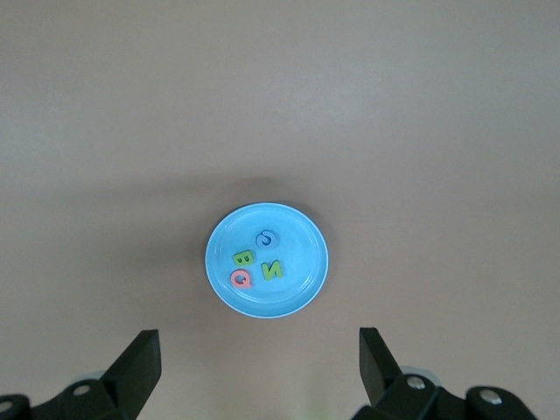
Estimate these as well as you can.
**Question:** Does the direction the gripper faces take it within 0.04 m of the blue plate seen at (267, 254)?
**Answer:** Nope.

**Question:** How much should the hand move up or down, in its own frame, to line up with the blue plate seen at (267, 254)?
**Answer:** 2 in down.

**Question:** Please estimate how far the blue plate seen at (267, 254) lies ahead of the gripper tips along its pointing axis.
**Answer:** 16 in.

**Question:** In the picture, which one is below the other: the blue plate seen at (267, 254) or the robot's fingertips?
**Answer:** The robot's fingertips.

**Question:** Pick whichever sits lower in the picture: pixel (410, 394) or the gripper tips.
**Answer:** Pixel (410, 394).

